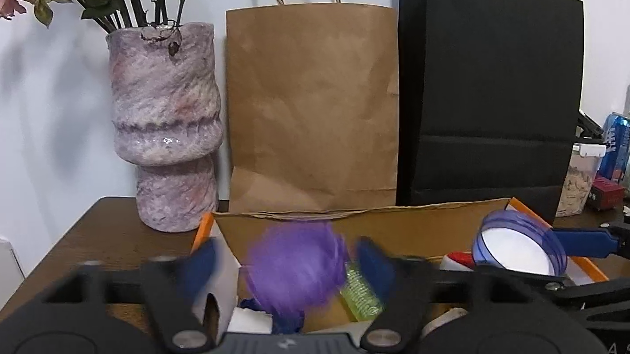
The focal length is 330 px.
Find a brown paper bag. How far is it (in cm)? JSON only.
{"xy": [312, 105], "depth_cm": 36.6}
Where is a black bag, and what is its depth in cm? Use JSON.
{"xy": [489, 87], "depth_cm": 31.4}
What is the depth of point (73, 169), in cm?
47.3
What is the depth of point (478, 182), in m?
0.348
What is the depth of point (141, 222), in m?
0.396
